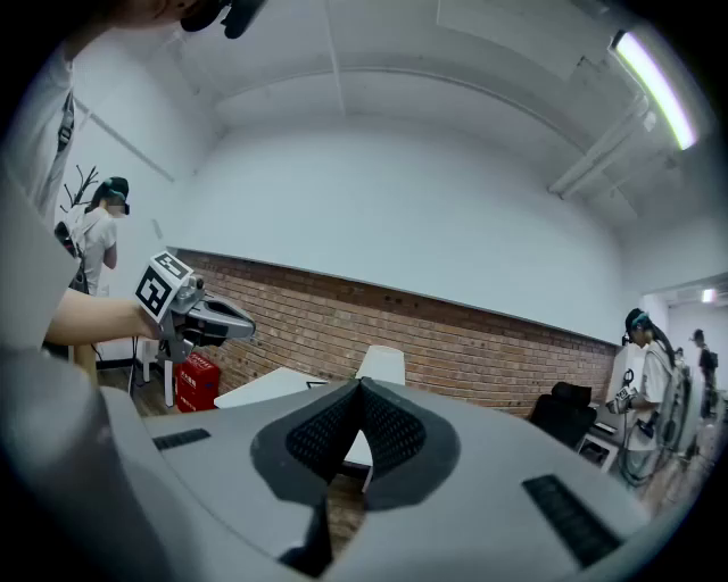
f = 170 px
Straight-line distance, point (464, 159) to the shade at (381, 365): 1592 mm.
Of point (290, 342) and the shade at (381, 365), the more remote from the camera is point (290, 342).
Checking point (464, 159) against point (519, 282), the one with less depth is point (519, 282).
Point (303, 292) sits 1143 mm from the camera.
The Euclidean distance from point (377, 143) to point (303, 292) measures 1270 mm.
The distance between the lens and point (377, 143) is 1093 mm.
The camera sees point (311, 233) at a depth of 1034 mm.
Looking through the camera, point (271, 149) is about 1163 mm away.
